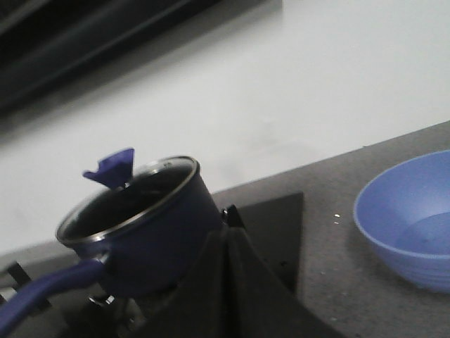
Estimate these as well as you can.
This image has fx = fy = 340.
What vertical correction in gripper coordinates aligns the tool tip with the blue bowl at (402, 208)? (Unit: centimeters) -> down 10.1 centimeters
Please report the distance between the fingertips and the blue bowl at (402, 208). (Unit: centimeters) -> 30.3 centimeters
